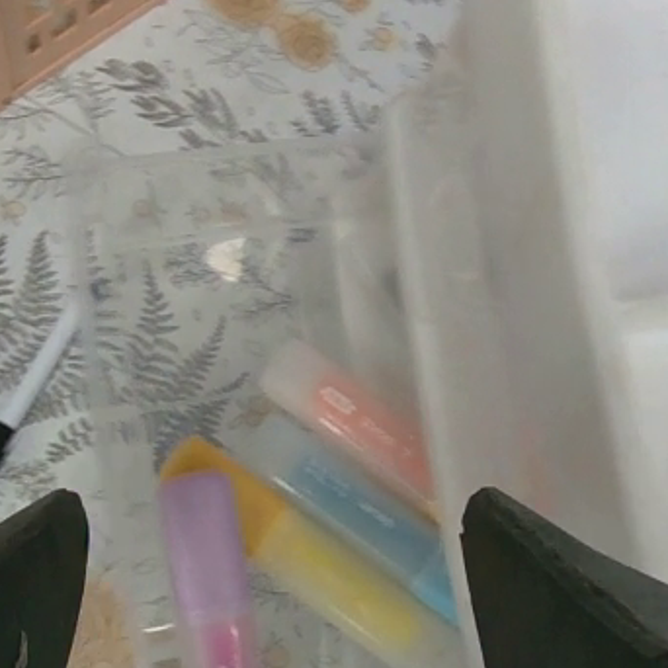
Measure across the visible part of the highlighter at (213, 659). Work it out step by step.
Actual size ≈ 2.3 cm
Edges: (185, 665), (258, 651)
Size in the image = sqrt((258 - 185)^2 + (665 - 651)^2) = 74 px
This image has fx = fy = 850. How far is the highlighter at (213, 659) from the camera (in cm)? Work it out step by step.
Depth = focal length * actual size / size in the image = 850 * 2.3 / 74 = 26.4 cm
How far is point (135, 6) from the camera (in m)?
0.399
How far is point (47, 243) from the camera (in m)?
0.378
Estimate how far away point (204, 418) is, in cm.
37.6
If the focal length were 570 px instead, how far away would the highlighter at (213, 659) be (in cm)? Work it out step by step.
Depth = focal length * actual size / size in the image = 570 * 2.3 / 74 = 17.7 cm
